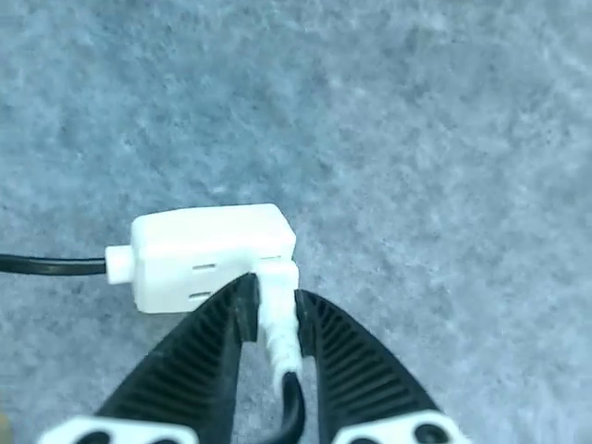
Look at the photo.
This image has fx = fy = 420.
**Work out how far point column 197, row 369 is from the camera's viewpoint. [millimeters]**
91 mm

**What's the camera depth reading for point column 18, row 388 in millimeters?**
175 mm

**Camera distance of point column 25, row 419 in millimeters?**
180 mm

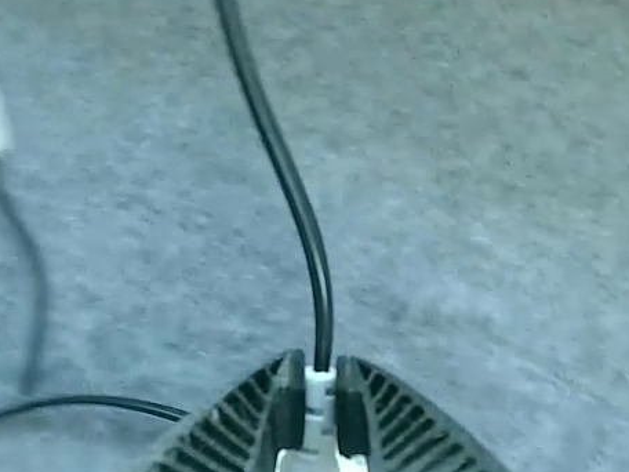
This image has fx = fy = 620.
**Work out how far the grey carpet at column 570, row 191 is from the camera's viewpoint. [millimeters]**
267 mm

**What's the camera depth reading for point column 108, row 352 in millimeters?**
268 mm

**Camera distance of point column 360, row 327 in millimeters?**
254 mm

